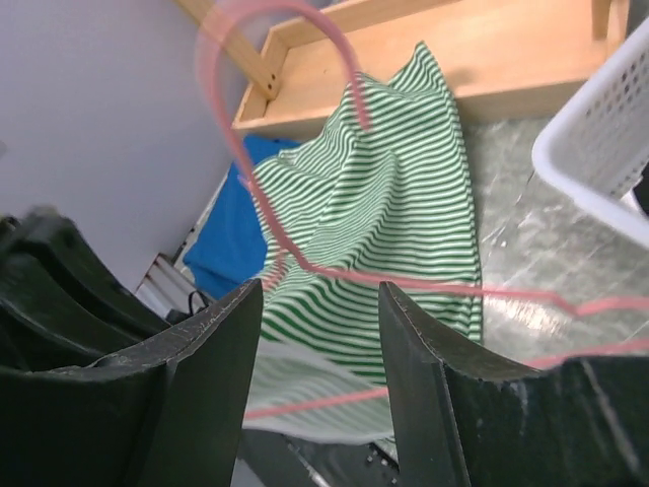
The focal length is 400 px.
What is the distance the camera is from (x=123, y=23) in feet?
1.96

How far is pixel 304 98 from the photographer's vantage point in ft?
2.31

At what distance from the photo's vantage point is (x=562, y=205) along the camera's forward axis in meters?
0.41

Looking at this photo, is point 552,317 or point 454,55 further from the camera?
point 454,55

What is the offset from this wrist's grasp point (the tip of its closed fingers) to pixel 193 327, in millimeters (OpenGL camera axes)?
(-29, -2, 52)

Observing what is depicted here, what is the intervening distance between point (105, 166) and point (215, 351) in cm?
67.0

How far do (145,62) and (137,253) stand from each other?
33.2 centimetres

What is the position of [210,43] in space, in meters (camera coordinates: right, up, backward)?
(-0.214, 0.348, -0.694)

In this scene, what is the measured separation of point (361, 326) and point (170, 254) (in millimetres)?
514

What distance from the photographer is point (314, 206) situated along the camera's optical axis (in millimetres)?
554

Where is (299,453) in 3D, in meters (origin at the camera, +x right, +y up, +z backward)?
(-0.038, -0.248, -0.464)

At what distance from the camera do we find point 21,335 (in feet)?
0.52

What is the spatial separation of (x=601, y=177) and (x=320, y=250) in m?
0.31

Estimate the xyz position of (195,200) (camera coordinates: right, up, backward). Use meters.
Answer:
(-0.269, 0.081, -0.780)

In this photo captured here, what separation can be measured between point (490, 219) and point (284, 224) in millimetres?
271

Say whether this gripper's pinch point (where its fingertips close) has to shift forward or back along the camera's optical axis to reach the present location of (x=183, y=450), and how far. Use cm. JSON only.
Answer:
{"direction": "back", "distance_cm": 7.4}

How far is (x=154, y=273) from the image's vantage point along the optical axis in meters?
0.76

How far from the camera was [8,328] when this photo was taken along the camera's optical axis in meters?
0.15

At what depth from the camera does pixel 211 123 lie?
0.75 meters

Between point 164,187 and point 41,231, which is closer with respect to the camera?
point 41,231

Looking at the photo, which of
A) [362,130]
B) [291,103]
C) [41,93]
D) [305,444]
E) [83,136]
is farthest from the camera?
[291,103]

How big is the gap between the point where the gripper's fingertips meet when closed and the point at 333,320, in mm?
256

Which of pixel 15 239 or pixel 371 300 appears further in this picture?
pixel 371 300

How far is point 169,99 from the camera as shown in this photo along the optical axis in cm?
68.2

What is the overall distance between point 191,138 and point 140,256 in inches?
9.44

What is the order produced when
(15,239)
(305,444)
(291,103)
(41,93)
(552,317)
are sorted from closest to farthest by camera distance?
(15,239)
(552,317)
(305,444)
(41,93)
(291,103)

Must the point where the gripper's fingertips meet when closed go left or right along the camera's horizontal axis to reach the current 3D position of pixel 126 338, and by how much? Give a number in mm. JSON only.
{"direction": "left", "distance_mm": 93}
